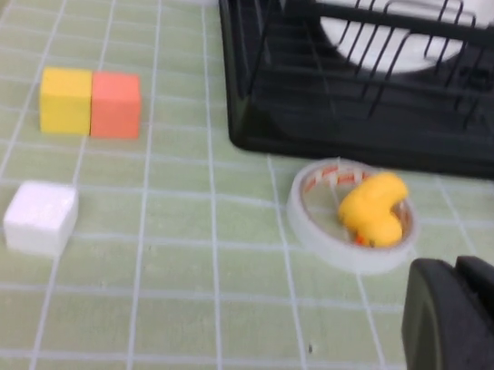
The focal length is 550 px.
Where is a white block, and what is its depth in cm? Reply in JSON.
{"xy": [43, 210], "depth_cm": 33.8}
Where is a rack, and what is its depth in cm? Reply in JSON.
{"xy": [454, 116], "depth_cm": 51.1}
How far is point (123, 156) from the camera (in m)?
0.43
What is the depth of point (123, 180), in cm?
41.2
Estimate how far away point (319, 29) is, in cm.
61.5
